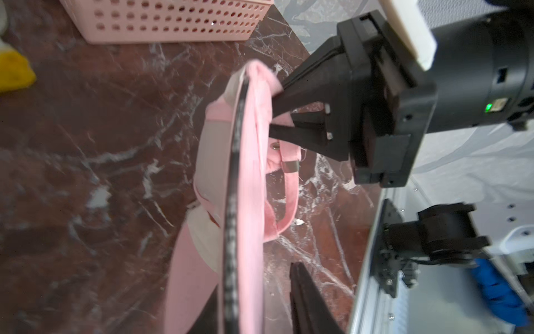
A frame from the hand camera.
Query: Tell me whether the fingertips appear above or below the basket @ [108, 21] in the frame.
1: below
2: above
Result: 1: below
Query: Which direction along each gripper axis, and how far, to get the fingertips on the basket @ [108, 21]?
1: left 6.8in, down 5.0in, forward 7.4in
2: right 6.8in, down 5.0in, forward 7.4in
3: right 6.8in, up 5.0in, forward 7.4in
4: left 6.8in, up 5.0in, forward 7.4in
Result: 4: left 6.8in, up 5.0in, forward 7.4in
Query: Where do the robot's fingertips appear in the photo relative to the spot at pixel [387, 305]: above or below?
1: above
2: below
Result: 1: above
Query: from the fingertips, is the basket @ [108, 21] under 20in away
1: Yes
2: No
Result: 1: Yes
